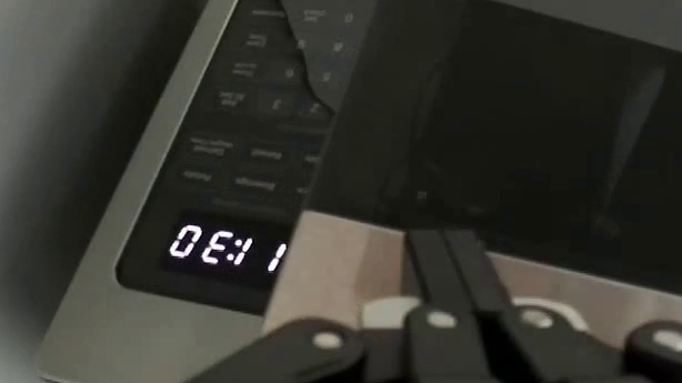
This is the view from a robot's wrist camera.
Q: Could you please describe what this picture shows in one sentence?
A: The picture shows an upside-down view of what looks like a microwave, with a keypad and a lit clock display, and parts of a black gripper along the bottom edge.
Q: Which is farther out, the surface at 519,155 or the surface at 553,308?
A: the surface at 519,155
Q: What distance is the door at 552,96 from the camera at in inches?
A: 7.8 in
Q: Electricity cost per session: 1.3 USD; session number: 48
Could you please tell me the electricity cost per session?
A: The electricity cost per session is 1.3 USD.
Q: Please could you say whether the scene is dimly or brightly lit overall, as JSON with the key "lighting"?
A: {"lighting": "dim"}
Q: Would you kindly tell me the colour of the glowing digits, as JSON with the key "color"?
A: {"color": "white"}
